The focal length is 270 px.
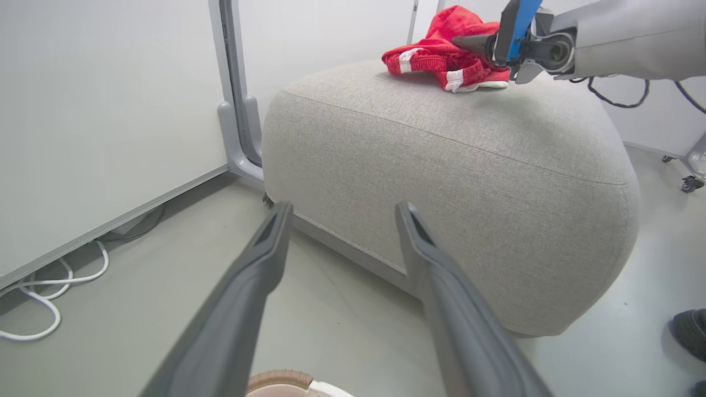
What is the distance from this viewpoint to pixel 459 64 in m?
0.385

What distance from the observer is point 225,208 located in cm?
70.2

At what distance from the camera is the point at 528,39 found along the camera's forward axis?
12.05 inches

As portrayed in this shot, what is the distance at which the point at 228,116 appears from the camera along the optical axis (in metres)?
0.674

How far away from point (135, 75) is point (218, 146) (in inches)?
9.37

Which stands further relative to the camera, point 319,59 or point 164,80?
point 319,59

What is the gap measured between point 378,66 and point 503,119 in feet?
0.831

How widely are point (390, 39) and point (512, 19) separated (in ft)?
3.717

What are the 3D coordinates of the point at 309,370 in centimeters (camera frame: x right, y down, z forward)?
(-6.6, 27.8, 40.6)

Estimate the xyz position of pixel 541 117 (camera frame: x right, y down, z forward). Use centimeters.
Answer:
(24.0, -9.2, 33.4)

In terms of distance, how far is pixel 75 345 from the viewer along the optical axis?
1.315 ft

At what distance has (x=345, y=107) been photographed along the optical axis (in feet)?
1.287

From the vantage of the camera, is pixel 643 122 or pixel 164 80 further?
pixel 643 122

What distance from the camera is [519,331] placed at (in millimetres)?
358

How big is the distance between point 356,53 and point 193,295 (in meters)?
0.992

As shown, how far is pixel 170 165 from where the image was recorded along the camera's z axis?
594 millimetres

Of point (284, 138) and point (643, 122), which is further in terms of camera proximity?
point (643, 122)
